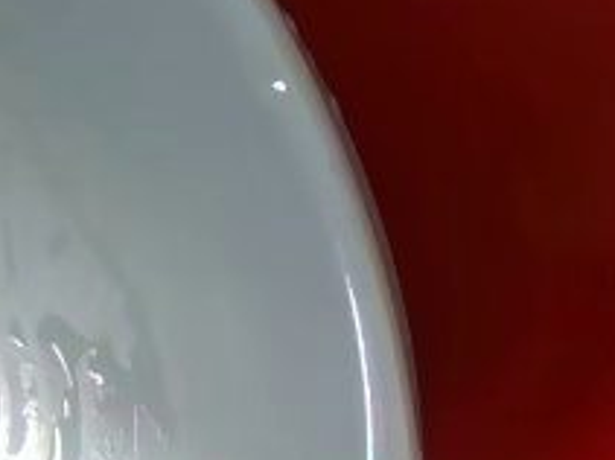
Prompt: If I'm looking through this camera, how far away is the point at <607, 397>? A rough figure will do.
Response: Approx. 102 mm.

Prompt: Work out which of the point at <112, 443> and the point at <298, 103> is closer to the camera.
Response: The point at <298, 103>.

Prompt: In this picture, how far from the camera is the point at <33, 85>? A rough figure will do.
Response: Approx. 125 mm.

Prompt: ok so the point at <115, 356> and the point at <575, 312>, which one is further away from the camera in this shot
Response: The point at <115, 356>.

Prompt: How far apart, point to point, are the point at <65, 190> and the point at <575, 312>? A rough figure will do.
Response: Approx. 67 mm.

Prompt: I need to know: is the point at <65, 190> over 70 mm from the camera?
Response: Yes.

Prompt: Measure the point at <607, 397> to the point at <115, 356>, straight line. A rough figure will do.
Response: Approx. 64 mm.

